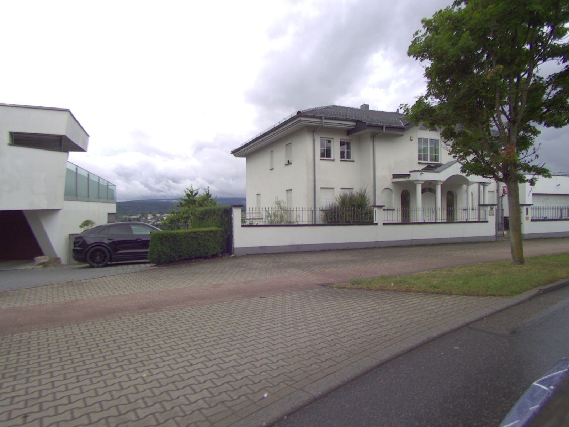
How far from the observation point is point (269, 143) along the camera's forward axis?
25.4 m

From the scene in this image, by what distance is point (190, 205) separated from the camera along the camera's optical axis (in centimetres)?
2797

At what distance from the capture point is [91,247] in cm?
1230

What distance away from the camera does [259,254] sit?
530 inches

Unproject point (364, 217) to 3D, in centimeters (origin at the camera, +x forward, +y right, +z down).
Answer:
(1914, 424, 21)

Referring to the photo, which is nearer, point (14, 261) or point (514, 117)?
point (514, 117)

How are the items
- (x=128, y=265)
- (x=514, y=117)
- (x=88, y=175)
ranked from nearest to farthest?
(x=514, y=117)
(x=128, y=265)
(x=88, y=175)

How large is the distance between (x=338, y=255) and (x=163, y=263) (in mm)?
6312

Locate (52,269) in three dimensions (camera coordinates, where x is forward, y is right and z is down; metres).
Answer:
(12.81, -8.76, 2.04)

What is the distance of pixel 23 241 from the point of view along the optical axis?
17458 mm

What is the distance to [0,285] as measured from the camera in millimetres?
7967

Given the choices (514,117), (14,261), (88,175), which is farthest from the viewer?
(88,175)

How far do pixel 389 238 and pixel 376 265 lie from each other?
200 inches

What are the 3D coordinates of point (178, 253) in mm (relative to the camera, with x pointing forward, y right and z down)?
(11349, -3460, 1256)

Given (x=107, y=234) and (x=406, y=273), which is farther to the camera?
(x=107, y=234)

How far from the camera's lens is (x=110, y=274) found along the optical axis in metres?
9.11

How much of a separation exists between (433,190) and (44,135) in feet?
72.4

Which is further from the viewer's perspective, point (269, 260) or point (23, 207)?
point (23, 207)

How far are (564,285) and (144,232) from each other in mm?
12173

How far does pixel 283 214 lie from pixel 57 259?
39.1 feet

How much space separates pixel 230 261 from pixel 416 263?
237 inches

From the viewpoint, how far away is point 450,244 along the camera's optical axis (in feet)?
54.4

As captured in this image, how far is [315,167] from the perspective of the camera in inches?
813
